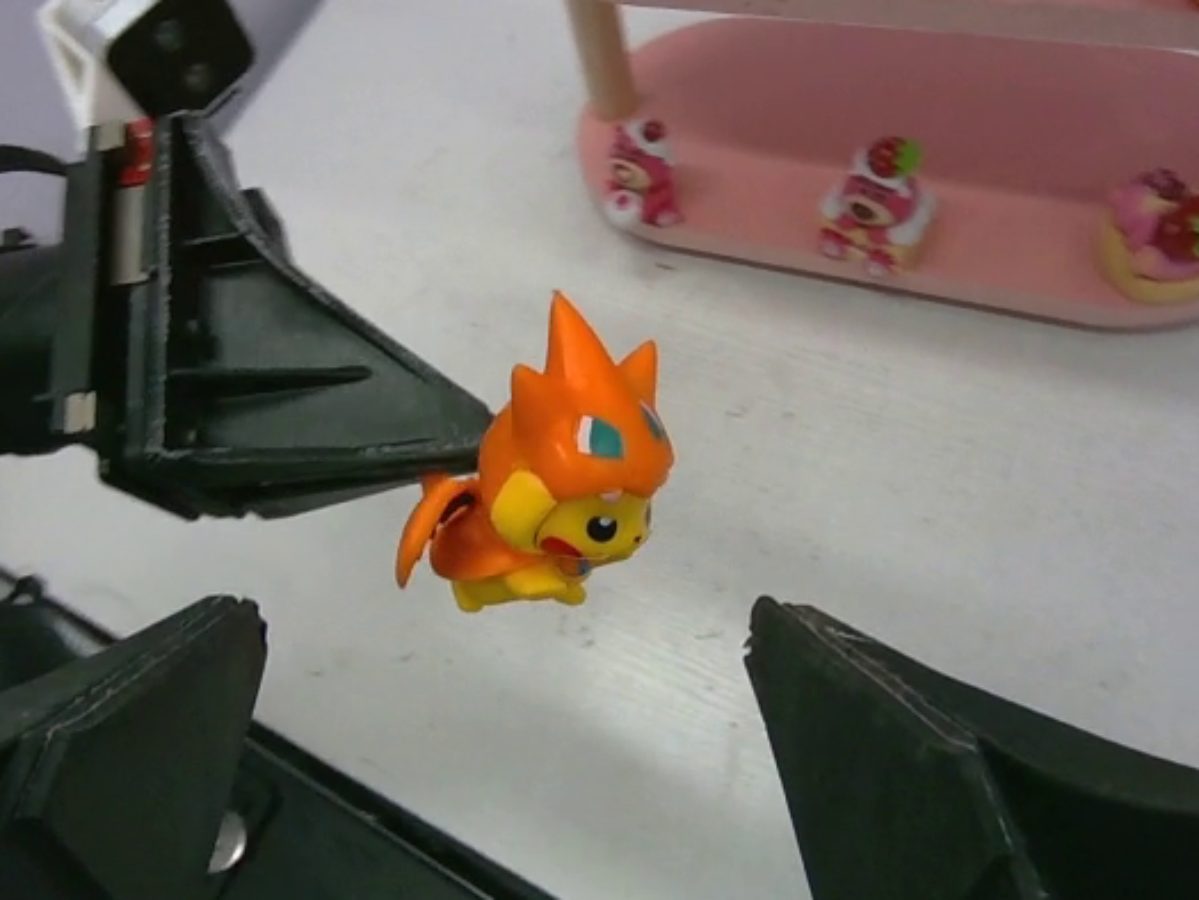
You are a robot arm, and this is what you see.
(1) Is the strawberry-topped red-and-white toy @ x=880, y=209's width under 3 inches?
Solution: Yes
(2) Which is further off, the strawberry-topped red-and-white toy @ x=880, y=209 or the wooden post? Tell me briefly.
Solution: The wooden post.
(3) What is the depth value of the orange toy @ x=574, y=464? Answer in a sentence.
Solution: That's 6.3 inches.
